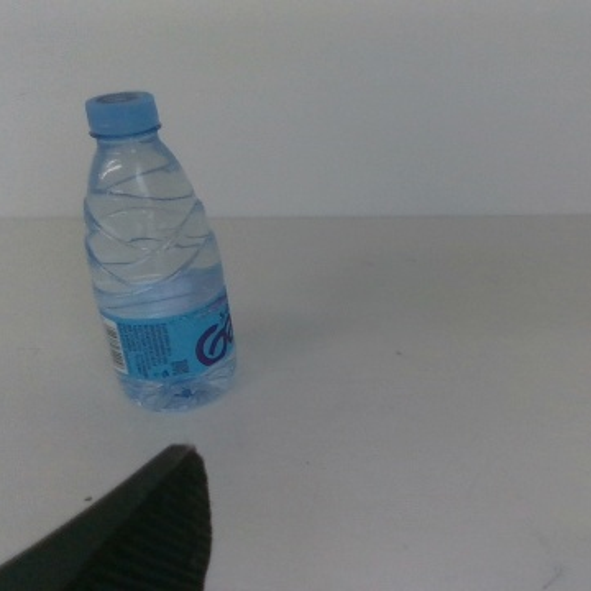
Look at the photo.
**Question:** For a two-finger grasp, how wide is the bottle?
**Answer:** 0.062 meters

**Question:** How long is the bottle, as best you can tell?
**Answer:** 0.165 meters

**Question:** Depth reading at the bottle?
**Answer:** 0.364 meters

